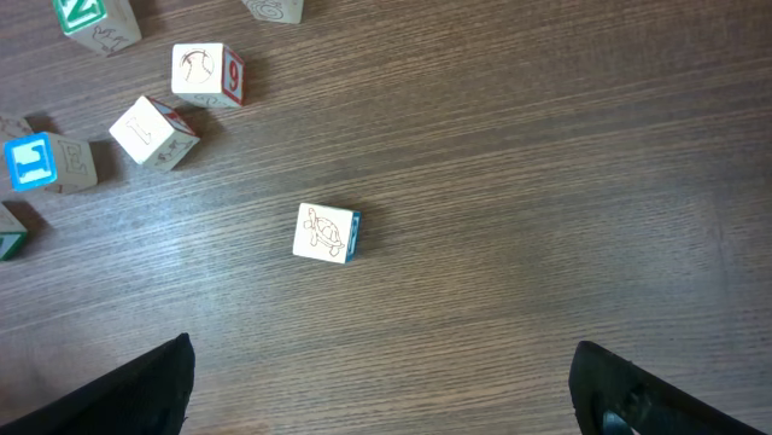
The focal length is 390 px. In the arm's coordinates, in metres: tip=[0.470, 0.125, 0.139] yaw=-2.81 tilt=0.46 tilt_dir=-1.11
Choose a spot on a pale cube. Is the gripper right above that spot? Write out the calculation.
Pale cube: at (151, 132)
Where the gripper would land: (398, 279)
Gap right in the image ≈ -0.145 m
Gap up in the image ≈ 0.086 m
Image right, in the arm's axes = (cos(yaw), sin(yaw)) = (cos(-2.81), sin(-2.81)) = (-0.946, -0.326)
Image up, in the arm's axes = (-sin(yaw), cos(yaw)) = (0.326, -0.946)
Move = gap right × image right + gap up × image up = -0.145 × (-0.946, -0.326) + 0.086 × (0.326, -0.946) = (0.165, -0.034) m
Target = tip + move = (0.470, 0.125) + (0.165, -0.034) = (0.635, 0.091) m
Distance to move = √(0.165² + (-0.034)²) = 0.168 m
Lined up (within 0.02 m)? 0.168 ≥ 0.02, so no
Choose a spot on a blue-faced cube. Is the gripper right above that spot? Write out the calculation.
Blue-faced cube: at (328, 224)
Where the gripper would land: (398, 279)
Gap right in the image ≈ -0.038 m
Gap up in the image ≈ 0.033 m
Image right, in the arm's axes = (cos(yaw), sin(yaw)) = (cos(-2.81), sin(-2.81)) = (-0.946, -0.326)
Image up, in the arm's axes = (-sin(yaw), cos(yaw)) = (0.326, -0.946)
Move = gap right × image right + gap up × image up = -0.038 × (-0.946, -0.326) + 0.033 × (0.326, -0.946) = (0.047, -0.019) m
Target = tip + move = (0.470, 0.125) + (0.047, -0.019) = (0.517, 0.106) m
Distance to move = √(0.047² + (-0.019)²) = 0.051 m
Lined up (within 0.02 m)? 0.051 ≥ 0.02, so no
